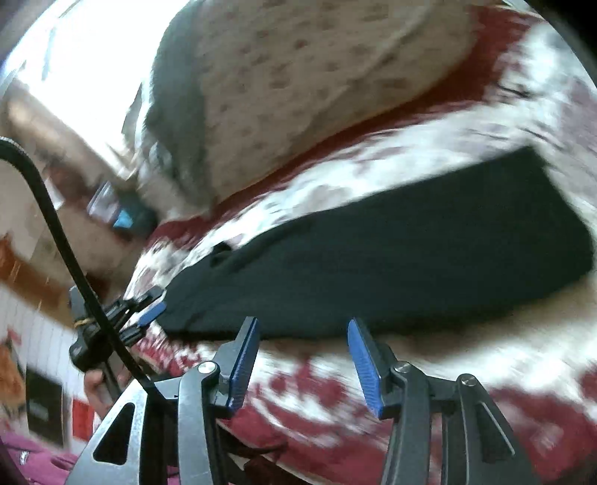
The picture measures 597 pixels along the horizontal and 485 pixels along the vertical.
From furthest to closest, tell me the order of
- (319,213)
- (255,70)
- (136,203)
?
(136,203)
(255,70)
(319,213)

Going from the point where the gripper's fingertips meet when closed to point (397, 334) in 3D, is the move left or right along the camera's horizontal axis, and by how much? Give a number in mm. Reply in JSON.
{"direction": "right", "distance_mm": 61}

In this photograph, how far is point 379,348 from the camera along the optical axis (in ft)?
0.287

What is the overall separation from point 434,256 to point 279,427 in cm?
16.0

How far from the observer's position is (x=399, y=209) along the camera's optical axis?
0.484 ft

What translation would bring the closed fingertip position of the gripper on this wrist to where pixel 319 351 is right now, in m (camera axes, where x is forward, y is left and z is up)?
(0.031, -0.014, -0.031)

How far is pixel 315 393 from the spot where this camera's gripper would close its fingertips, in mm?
59

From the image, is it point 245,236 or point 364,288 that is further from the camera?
point 245,236

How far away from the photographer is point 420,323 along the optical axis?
0.113 m

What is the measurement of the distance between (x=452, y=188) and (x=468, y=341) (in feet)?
0.319

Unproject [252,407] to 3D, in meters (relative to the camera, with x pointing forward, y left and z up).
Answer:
(0.162, 0.039, -0.123)

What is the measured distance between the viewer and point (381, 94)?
0.305 meters

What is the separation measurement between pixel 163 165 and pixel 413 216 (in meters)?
0.769

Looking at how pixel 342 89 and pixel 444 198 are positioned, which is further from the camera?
pixel 342 89

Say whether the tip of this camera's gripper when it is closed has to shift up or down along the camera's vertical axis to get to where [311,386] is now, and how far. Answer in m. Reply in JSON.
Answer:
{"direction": "down", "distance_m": 0.053}

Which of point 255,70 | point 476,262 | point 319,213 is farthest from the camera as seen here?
point 255,70

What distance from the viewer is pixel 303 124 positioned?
15.78 inches

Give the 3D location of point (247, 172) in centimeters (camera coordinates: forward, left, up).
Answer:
(54.4, 13.3, 22.9)

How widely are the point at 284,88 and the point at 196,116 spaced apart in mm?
297

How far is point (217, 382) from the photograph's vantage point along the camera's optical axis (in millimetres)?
72

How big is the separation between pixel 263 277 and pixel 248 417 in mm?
131

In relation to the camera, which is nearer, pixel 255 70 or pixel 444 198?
pixel 444 198

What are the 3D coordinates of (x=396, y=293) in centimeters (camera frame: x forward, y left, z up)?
(12.7, -5.8, -1.9)

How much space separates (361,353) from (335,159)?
29.1 cm

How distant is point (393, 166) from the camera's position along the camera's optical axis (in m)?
0.207

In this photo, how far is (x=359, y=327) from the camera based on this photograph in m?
0.102

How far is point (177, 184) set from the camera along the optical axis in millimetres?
680
